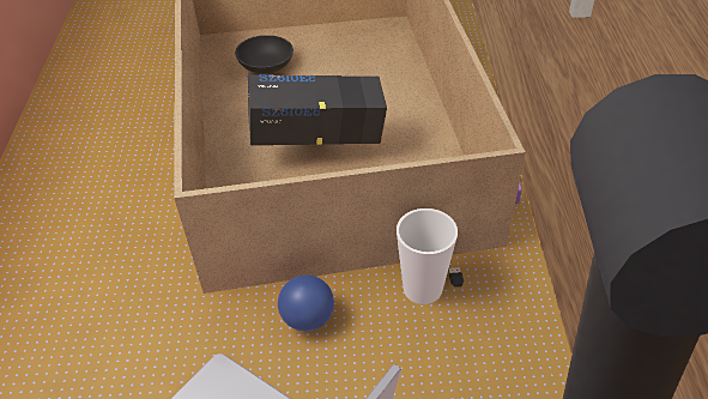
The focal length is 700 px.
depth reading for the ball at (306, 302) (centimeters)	80.3
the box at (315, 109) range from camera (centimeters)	95.0
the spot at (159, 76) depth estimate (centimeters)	122.1
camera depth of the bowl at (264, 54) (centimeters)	124.7
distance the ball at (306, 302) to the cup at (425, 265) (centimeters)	14.4
